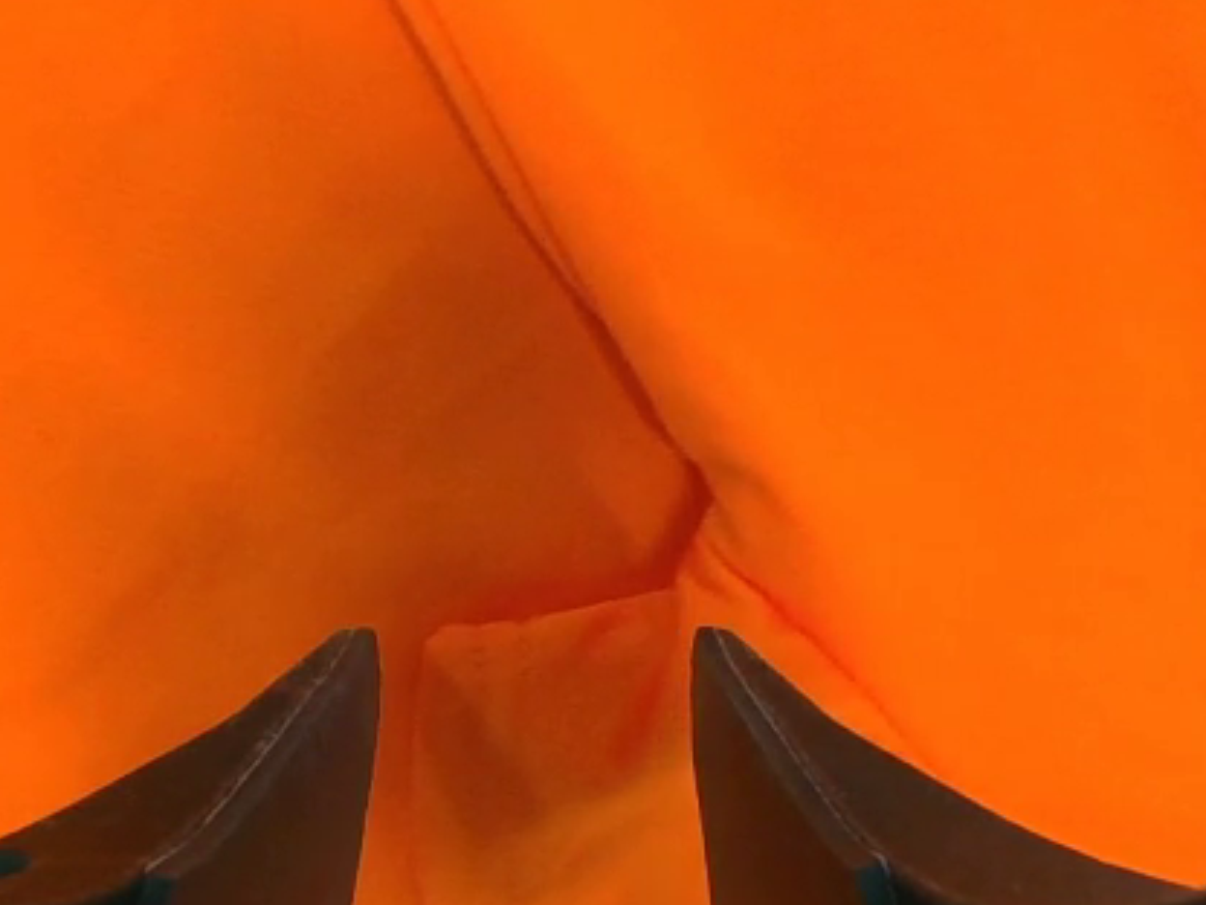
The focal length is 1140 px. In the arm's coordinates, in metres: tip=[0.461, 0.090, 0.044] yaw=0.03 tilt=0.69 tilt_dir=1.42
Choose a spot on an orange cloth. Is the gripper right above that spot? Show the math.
Orange cloth: at (531, 236)
Spot straight below the gripper: (510, 600)
Gap right in the image ≈ 0.003 m
Gap up in the image ≈ 0.054 m
Image right, in the arm's axes = (cos(yaw), sin(yaw)) = (cos(0.03), sin(0.03)) = (1.000, 0.030)
Image up, in the arm's axes = (-sin(yaw), cos(yaw)) = (-0.030, 1.000)
Move = gap right × image right + gap up × image up = 0.003 × (1.000, 0.030) + 0.054 × (-0.030, 1.000) = (0.001, 0.054) m
Target = tip + move = (0.461, 0.090) + (0.001, 0.054) = (0.462, 0.144) m
Distance to move = √(0.001² + 0.054²) = 0.054 m
Lined up (within 0.02 m)? 0.054 ≥ 0.02, so no
